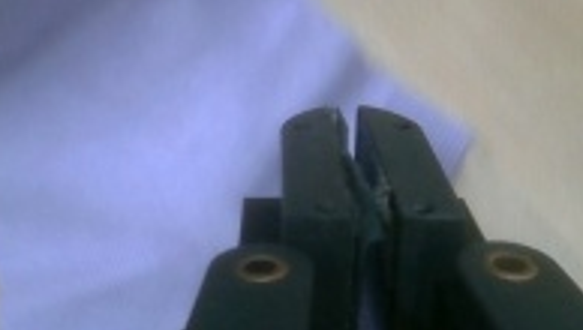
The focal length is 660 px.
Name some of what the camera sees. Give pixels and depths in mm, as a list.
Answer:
- sock (100, 103): 109 mm

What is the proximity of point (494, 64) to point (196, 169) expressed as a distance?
0.072 m

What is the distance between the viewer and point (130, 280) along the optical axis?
102mm

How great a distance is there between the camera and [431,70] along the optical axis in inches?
5.52

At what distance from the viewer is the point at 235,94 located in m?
0.108

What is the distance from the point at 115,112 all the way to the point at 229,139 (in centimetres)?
2.0

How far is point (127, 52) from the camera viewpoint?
11.1 cm

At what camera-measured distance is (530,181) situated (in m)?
0.132

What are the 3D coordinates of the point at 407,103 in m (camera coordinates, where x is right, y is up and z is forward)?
(0.024, 0.013, 0.138)

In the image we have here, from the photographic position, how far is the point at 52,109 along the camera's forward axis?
10.9 centimetres

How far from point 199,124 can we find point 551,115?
0.075m

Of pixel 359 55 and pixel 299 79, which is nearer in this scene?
pixel 299 79

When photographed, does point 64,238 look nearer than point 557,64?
Yes

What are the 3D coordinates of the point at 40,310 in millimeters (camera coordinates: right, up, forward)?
(-39, -22, 103)

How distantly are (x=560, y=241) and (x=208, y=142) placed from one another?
0.234 ft

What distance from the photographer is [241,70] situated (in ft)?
0.361

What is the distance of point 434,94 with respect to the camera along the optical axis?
138mm
